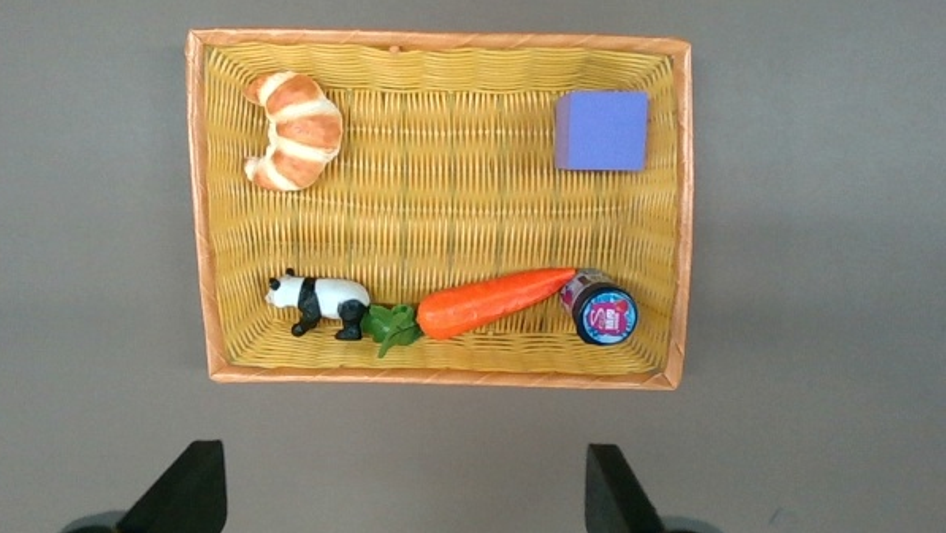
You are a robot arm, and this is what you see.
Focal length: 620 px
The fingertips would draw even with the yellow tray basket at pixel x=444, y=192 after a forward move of 391mm.
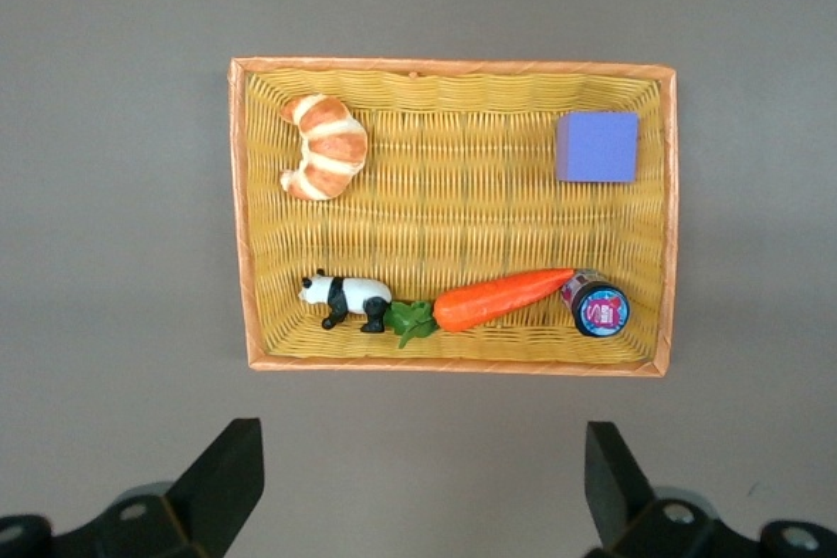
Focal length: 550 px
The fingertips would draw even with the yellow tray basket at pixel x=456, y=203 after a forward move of 395mm.
